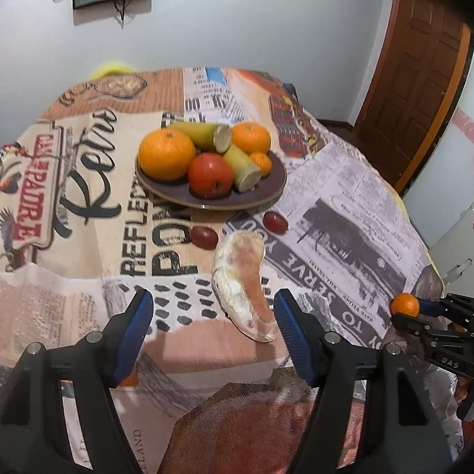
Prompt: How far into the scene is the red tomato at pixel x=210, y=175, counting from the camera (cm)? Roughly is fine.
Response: approximately 22 cm

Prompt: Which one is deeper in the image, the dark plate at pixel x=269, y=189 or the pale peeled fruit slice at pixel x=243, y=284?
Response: the dark plate

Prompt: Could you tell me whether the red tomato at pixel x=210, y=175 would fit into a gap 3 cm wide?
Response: nope

